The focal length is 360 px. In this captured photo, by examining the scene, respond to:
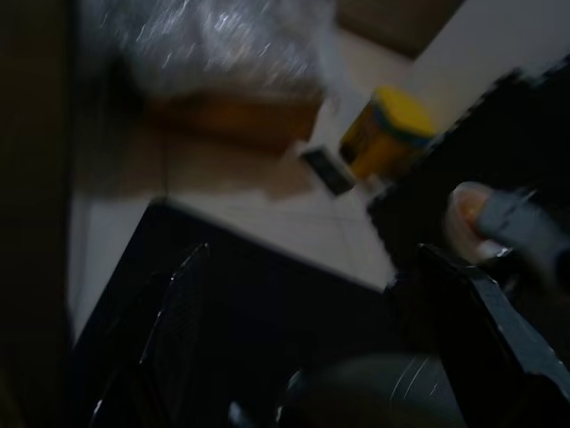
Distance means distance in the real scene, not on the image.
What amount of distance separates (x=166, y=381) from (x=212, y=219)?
0.91 m

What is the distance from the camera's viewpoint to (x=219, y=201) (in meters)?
1.02

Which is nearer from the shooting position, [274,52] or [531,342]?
[531,342]

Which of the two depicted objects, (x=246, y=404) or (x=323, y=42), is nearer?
(x=246, y=404)

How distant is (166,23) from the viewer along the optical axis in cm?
73.9

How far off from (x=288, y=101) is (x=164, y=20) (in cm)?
37.4

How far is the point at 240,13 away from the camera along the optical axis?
2.729 feet

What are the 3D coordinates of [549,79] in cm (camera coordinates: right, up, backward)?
(69.3, 35.5, -98.1)

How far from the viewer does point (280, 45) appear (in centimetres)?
90.1

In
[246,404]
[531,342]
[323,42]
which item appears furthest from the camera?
[323,42]

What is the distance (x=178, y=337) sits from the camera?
8.2 centimetres

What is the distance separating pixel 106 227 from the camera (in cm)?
83.6

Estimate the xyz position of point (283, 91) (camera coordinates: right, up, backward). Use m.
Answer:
(-0.013, 0.314, -0.951)

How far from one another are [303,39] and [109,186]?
61.1cm

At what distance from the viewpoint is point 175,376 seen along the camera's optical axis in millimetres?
79

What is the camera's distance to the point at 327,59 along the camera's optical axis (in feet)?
3.27

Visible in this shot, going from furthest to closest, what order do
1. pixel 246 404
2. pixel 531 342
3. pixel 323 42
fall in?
pixel 323 42, pixel 246 404, pixel 531 342

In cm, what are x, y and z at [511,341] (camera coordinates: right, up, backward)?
(4.3, -2.5, -7.1)

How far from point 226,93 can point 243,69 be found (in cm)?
7.1

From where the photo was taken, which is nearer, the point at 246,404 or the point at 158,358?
the point at 158,358

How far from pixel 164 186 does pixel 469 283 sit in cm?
96.0

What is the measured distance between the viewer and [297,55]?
936 mm

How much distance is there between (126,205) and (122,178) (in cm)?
8.4
